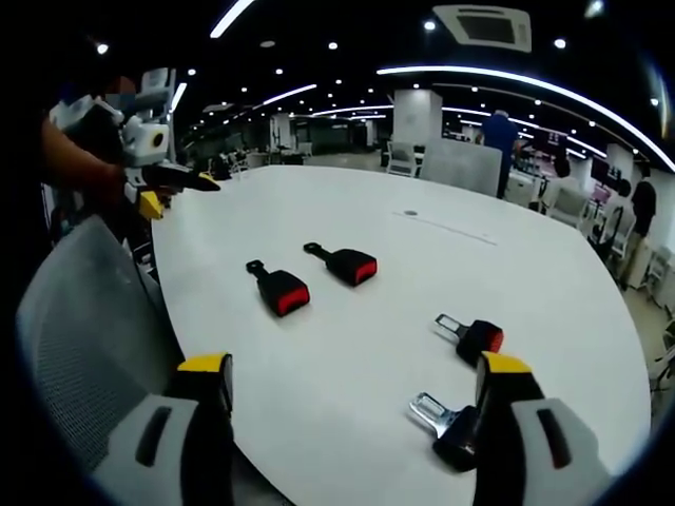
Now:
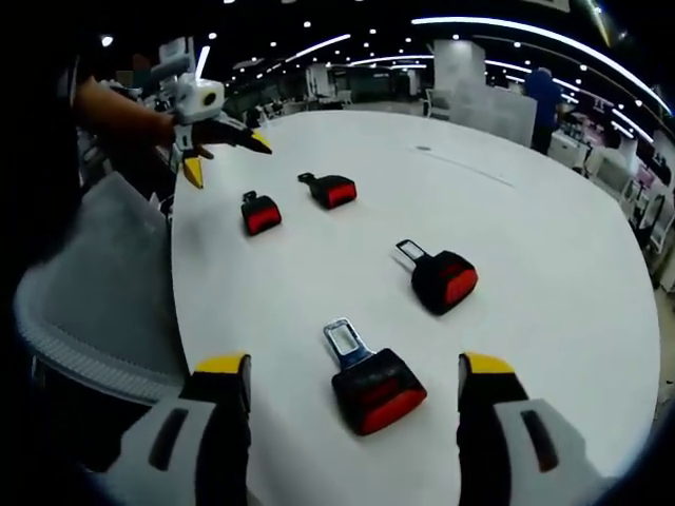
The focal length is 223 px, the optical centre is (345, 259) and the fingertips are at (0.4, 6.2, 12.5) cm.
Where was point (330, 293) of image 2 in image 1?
[394, 372]
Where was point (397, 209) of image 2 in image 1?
[415, 282]
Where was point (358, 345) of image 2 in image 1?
[443, 409]
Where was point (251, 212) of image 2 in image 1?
[278, 293]
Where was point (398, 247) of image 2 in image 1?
[437, 322]
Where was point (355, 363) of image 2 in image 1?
[448, 424]
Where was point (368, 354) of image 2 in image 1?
[455, 414]
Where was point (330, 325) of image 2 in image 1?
[413, 399]
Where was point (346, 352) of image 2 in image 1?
[435, 418]
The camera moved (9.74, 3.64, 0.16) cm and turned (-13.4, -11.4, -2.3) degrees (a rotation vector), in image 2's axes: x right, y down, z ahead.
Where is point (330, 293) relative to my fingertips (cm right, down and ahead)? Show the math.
In image 1: (394, 372)
Lens distortion: noticeable, but triangulation still works here
With the camera's turn undone = (394, 372) rotated by (13.4, 11.4, 2.3) degrees = (433, 320)
Disparity in x = 433 − 330 = 103 px
Pixels from centre = 433 − 345 = 88 px
Depth = (focal length × move right − pixels from centre × move ahead) / disparity = (223 × 9.74 − 88 × 0.16) / 103 = (2172.02 − 14.08) / 103 = 2157.94 / 103 = 21.0 cm
Right of the camera = (x − centre x) × depth / focal length = (330 − 345) × 21.0 / 223 = -1.4 cm
Down from the camera = (y − centre y) × depth / focal length = (293 − 259) × 21.0 / 223 = 3.2 cm
From the fingertips = (right, down, depth) − fingertips = (-1.4, 3.2, 21.0) − (0.4, 6.2, 12.5) = (-1.8, -3.0, 8.5) cm
Would closing now pinch that exact spot? no
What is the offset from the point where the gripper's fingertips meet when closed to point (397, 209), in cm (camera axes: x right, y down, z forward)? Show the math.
In image 1: (415, 282)
Lens distortion: small
With the camera's turn undone = (415, 282) rotated by (13.4, 11.4, 2.3) degrees = (468, 233)
Disparity in x = 468 − 397 = 71 px
Pixels from centre = 468 − 345 = 123 px
Depth = (focal length × move right − pixels from centre × move ahead) / disparity = (223 × 9.74 − 123 × 0.16) / 71 = (2172.02 − 19.68) / 71 = 2152.34 / 71 = 30.3 cm
Right of the camera ≈ 7.3 cm
Down from the camera ≈ -7.0 cm
From the fingertips = (right, down, depth) − fingertips = (7.3, -7.0, 30.3) − (0.4, 6.2, 12.5) = (6.9, -13.2, 17.8) cm
Would closing now pinch that exact spot? no
